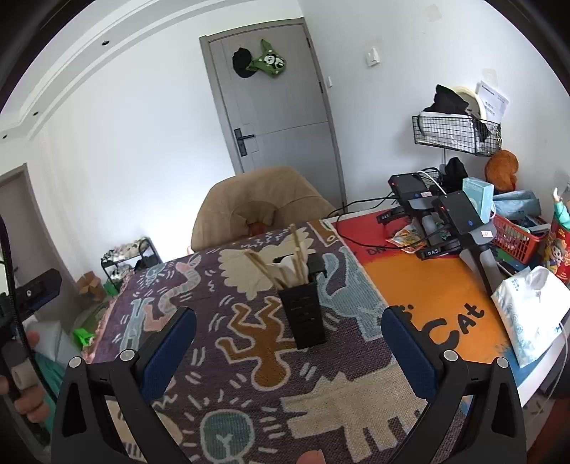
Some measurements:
Please determine how far apart pixel 164,93 and pixel 350,207 are. Give it in m.
1.91 meters

Report the depth value at pixel 159,302. Give it in m.
0.48 meters

Pixel 320,288 closer than pixel 317,152? Return a boolean.
true

Compare pixel 389,152 with pixel 164,93: which one is closer to the camera?
pixel 389,152

Need depth of pixel 160,248 from the camera. Give it in m.
1.91 meters

